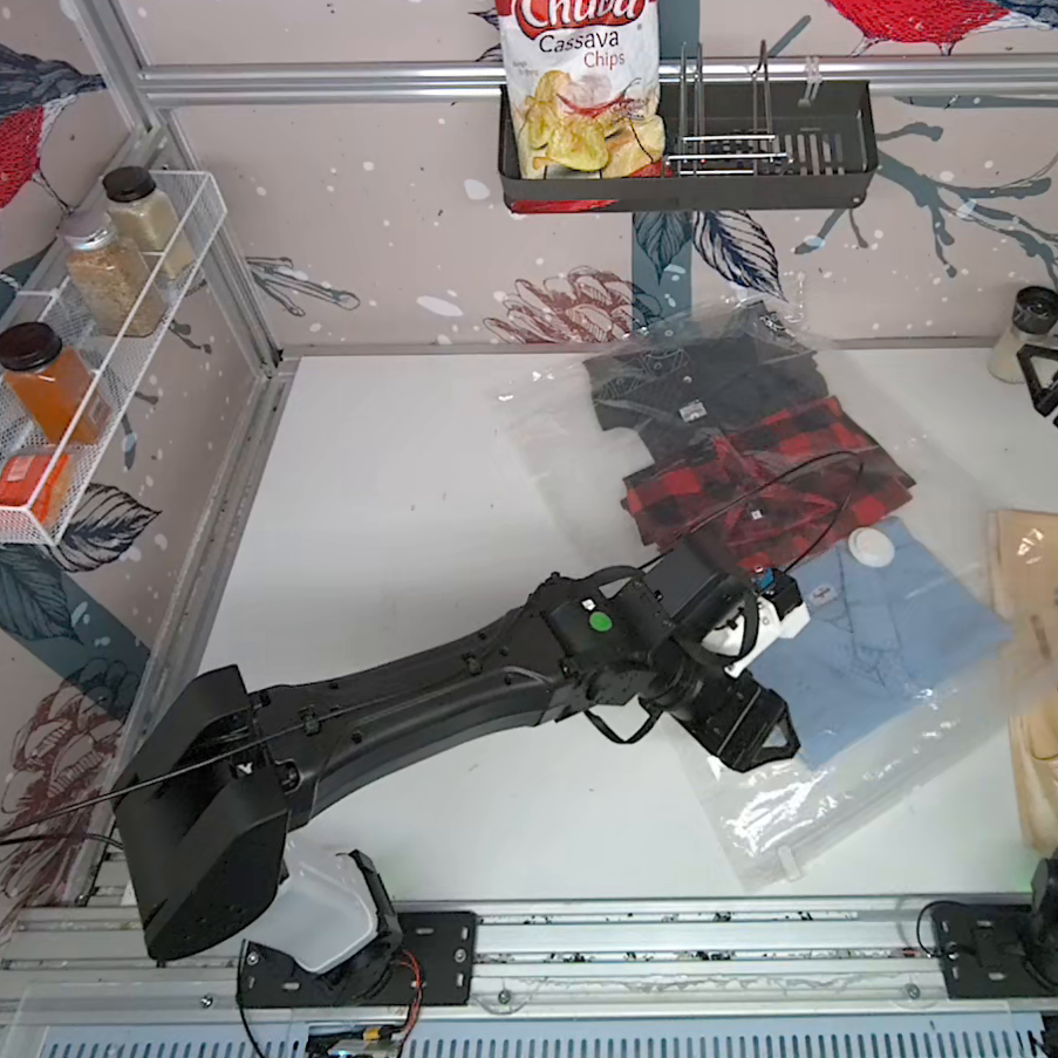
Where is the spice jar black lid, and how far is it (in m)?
(125, 184), 0.817 m
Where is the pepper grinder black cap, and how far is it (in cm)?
(1036, 311), 111.6 cm
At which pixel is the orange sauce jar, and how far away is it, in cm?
(45, 375), 67.3 cm
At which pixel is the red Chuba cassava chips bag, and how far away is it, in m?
(578, 9), 0.832 m
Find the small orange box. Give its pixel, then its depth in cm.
(24, 482), 68.0 cm
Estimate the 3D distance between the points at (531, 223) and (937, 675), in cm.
74.3
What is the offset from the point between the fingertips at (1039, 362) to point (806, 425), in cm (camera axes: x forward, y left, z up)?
25.9, 17.8, -6.5
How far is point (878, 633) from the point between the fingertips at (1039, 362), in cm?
33.0
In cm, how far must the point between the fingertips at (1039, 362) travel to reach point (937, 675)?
34.4
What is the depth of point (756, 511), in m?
1.026
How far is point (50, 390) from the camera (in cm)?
67.9
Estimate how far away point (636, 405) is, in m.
1.134
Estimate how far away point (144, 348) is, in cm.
81.1
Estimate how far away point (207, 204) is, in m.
0.926
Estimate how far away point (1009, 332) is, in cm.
115.2
